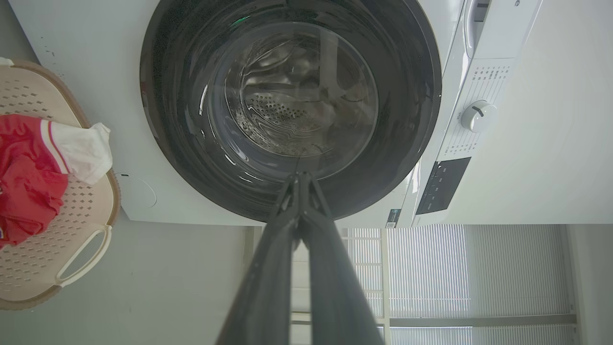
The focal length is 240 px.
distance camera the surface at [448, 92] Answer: ~15.6 inches
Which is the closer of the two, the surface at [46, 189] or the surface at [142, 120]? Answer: the surface at [46, 189]
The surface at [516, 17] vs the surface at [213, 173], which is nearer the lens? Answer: the surface at [516, 17]
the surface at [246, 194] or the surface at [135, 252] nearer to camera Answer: the surface at [246, 194]
